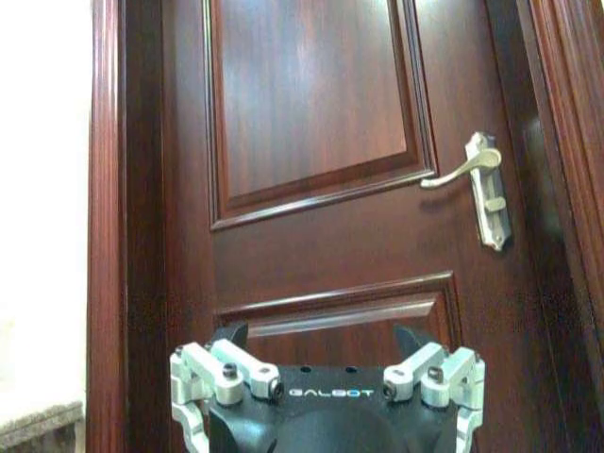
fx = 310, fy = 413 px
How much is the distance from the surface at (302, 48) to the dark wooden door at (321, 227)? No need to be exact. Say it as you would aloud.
twenty-nine centimetres

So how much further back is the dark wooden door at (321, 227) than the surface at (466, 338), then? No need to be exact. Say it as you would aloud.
ten centimetres

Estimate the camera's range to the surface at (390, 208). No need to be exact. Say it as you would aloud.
fifty-six centimetres

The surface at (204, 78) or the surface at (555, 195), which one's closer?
the surface at (555, 195)

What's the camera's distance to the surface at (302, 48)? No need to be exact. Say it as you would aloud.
sixty-four centimetres

